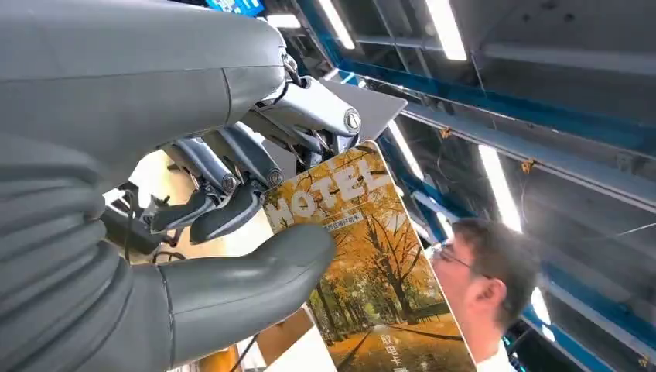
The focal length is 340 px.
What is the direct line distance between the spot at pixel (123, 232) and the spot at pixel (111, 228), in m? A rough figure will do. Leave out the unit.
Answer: 0.02
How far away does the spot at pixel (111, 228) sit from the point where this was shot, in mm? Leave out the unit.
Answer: 527
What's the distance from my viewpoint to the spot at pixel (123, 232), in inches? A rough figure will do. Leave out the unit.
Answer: 21
